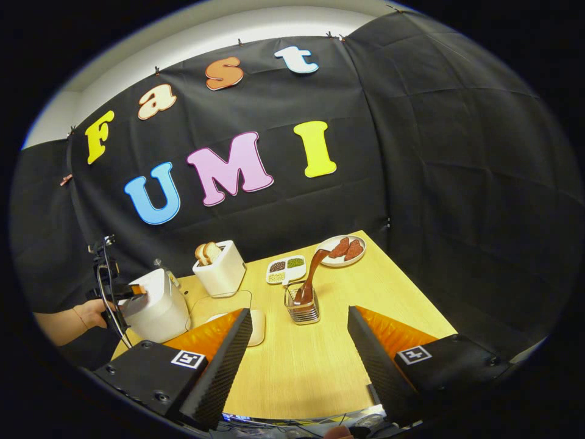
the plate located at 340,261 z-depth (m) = 0.681
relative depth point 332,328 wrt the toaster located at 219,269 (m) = -0.221
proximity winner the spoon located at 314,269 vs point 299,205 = spoon located at 314,269
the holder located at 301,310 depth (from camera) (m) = 0.441
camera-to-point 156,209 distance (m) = 0.838
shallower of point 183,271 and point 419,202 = point 419,202
